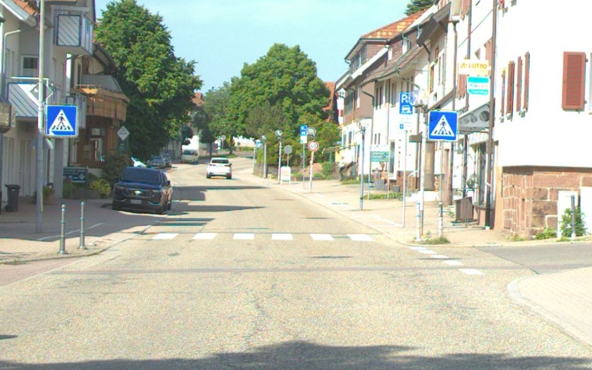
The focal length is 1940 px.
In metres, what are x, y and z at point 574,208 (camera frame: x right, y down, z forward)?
(6.16, 0.51, 42.76)

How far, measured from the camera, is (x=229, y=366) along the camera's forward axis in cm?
1531

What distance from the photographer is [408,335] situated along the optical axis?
18087 mm

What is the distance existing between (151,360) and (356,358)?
1.68 metres

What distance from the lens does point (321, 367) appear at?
15.2m

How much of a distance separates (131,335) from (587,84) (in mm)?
26116

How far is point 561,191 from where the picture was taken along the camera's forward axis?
141 ft

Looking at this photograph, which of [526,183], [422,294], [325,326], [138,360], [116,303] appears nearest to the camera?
[138,360]

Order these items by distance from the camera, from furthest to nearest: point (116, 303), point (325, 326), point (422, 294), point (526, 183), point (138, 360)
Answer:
1. point (526, 183)
2. point (422, 294)
3. point (116, 303)
4. point (325, 326)
5. point (138, 360)

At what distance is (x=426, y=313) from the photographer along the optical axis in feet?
68.6

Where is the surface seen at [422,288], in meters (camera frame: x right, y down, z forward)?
(1.64, 1.34, 25.13)

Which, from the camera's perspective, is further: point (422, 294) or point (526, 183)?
point (526, 183)

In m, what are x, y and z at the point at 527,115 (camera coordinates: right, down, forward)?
(5.70, -1.69, 47.67)

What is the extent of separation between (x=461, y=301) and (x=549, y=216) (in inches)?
802

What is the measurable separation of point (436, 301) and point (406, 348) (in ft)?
20.2

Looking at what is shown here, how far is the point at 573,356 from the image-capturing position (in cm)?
1618

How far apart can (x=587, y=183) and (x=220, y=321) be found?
80.6 feet

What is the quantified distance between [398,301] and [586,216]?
67.1 ft

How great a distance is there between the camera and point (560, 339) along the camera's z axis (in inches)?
703

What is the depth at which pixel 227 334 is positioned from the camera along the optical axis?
18.2m

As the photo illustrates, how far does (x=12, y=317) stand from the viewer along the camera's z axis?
2015 cm

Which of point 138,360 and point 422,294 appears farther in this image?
point 422,294

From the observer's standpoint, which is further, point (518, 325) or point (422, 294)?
point (422, 294)
